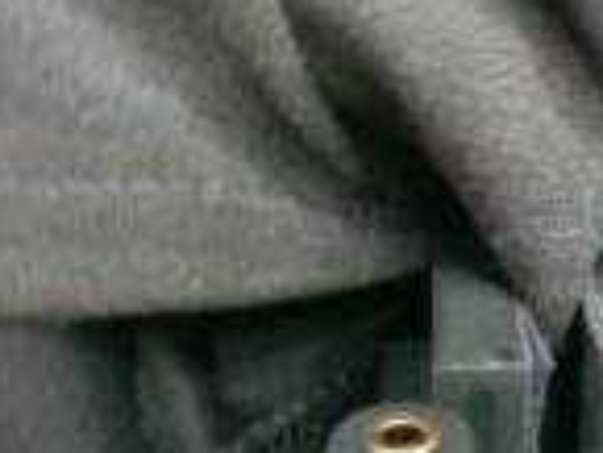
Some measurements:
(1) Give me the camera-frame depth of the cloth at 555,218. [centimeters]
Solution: 8.2 centimetres
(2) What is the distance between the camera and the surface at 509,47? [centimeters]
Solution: 8.4 centimetres
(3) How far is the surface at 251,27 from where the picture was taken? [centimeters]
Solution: 8.4 centimetres
